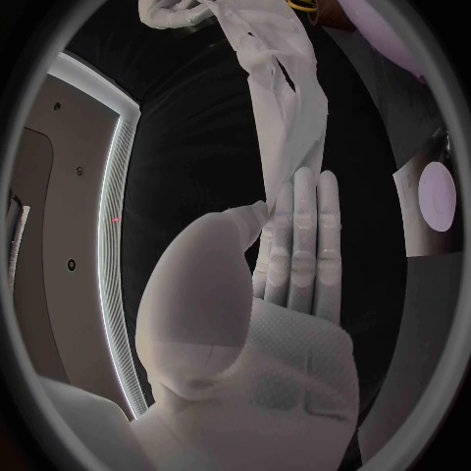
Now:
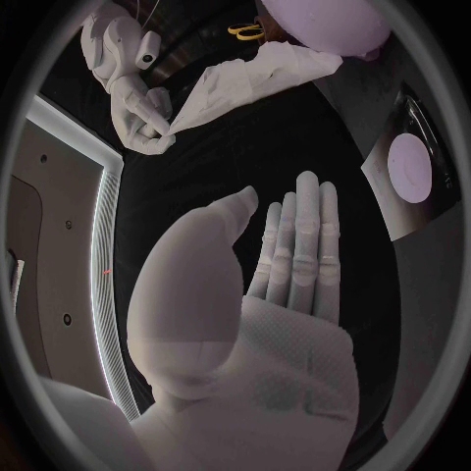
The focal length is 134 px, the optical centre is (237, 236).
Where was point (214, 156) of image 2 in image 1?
[240, 118]
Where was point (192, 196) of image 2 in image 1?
[213, 155]
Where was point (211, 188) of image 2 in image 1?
[234, 151]
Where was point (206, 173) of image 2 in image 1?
[230, 134]
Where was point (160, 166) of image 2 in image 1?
[180, 119]
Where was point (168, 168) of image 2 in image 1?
[189, 122]
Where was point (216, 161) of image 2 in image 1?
[242, 124]
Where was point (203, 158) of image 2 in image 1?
[228, 118]
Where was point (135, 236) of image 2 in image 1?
[148, 188]
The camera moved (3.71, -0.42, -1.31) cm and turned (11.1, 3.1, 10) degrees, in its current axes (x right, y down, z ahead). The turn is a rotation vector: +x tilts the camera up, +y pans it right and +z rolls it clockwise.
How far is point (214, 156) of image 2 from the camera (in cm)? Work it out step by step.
Same point in image 1: (240, 118)
Lens distortion: too large to triangulate
Depth by eye ≈ 69.9 cm
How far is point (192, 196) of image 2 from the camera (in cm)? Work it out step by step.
Same point in image 1: (213, 155)
Lens distortion: too large to triangulate
Depth by eye ≈ 72.4 cm
